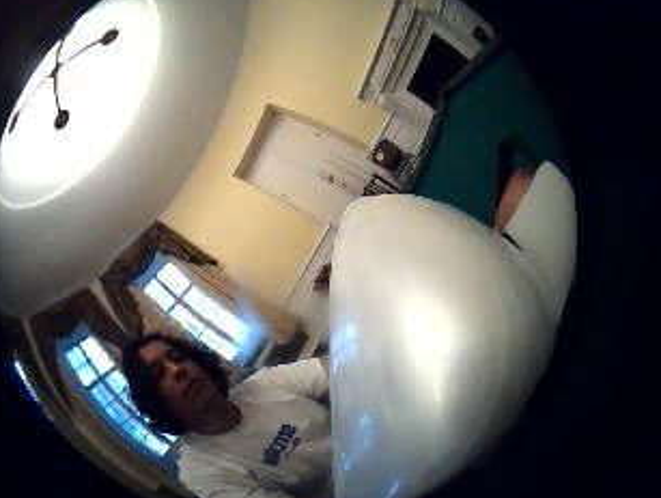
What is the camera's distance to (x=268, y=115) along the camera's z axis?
2.23 meters

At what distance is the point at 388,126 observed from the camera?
2.16 metres

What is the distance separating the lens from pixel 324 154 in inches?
103.58

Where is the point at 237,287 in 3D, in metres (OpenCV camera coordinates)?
(-1.290, 0.586, 2.114)

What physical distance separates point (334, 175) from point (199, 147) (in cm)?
258.0

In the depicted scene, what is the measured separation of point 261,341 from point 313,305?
3.364 feet

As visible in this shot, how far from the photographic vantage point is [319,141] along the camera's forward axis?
2.57 meters

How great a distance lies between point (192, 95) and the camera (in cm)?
130.9

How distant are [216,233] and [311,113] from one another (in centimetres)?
251.6

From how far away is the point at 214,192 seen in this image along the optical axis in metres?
2.35

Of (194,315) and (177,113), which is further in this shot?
(194,315)

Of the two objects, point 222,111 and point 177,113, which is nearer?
point 177,113

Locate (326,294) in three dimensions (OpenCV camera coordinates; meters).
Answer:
(-0.052, 0.725, 2.660)

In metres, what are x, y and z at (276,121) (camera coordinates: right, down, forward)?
(-0.877, -2.353, 2.428)

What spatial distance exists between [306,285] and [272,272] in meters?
0.58

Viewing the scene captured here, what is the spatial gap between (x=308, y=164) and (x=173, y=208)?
274.1cm

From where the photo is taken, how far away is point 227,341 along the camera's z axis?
2277mm

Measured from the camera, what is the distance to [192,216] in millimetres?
2254

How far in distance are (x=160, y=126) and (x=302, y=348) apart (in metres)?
4.20

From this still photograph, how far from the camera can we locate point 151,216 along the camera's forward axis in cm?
186.7
